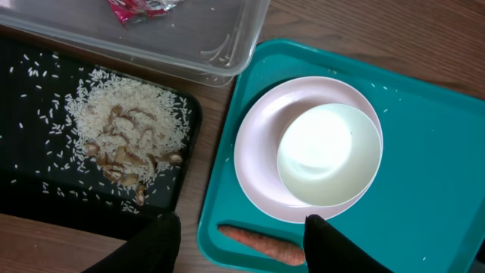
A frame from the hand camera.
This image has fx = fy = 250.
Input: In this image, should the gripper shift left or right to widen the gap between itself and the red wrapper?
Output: right
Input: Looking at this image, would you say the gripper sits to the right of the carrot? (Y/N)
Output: N
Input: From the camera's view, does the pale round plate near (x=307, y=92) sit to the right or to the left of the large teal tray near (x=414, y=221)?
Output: left
